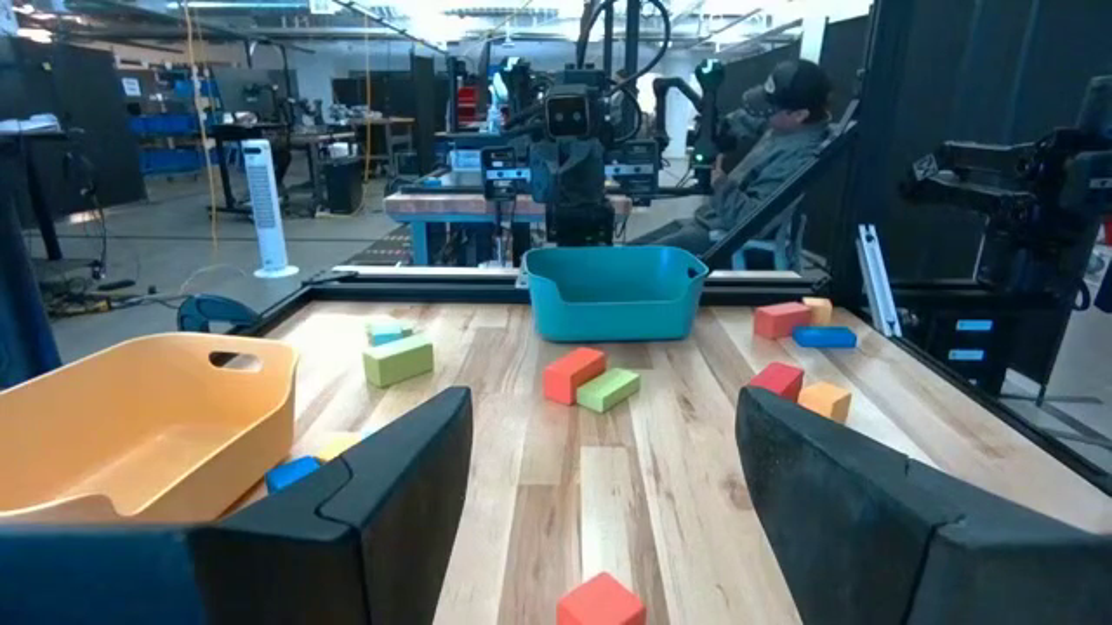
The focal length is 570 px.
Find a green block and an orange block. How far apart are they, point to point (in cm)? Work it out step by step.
Green block: at (615, 384), depth ≈ 50.5 cm
Orange block: at (581, 365), depth ≈ 51.1 cm
Gap in the image plane ≈ 3.5 cm
Depth gap = 51.1 − 50.5 = 0.6 cm
Straight-line distance = √(gap in the image plane² + depth gap²) = √(3.5² + 0.6²) = 3.6 cm
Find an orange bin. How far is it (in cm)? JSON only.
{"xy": [148, 431], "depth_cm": 42.7}
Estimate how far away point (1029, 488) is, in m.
0.388
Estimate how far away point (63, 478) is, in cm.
37.2
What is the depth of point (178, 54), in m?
4.483
